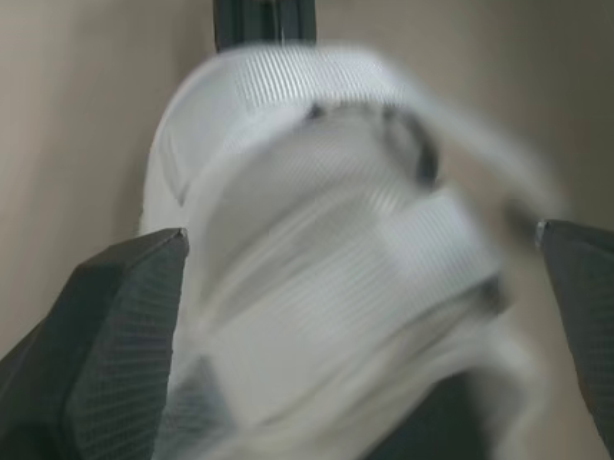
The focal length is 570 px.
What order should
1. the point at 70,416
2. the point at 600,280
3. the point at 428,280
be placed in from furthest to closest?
1. the point at 428,280
2. the point at 600,280
3. the point at 70,416

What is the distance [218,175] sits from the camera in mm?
129

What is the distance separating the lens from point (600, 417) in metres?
0.084

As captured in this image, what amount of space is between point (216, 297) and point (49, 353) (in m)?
0.070

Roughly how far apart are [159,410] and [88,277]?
0.081 feet

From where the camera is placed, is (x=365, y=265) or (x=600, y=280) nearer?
(x=600, y=280)

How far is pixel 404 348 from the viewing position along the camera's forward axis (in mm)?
125

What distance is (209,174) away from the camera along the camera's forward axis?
0.129 metres

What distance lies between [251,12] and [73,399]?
0.560 feet

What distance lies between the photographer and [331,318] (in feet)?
0.411

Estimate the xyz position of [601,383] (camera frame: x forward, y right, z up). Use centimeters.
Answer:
(8.3, 4.4, -2.3)

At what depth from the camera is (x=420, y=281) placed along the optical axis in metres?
0.125

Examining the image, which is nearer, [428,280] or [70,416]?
[70,416]

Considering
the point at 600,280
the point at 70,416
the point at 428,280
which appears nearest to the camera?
the point at 70,416

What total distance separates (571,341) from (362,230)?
0.173 feet

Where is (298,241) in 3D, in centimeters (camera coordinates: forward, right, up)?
(13.3, -0.2, -0.3)

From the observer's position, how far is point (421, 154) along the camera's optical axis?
0.487 ft

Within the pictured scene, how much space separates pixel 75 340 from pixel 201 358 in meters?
0.069

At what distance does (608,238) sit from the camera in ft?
0.271

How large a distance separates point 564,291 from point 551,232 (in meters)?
0.010

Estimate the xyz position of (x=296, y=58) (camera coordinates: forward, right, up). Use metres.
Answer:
(0.135, -0.002, 0.041)

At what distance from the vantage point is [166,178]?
0.456 feet

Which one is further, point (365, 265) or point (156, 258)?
point (365, 265)
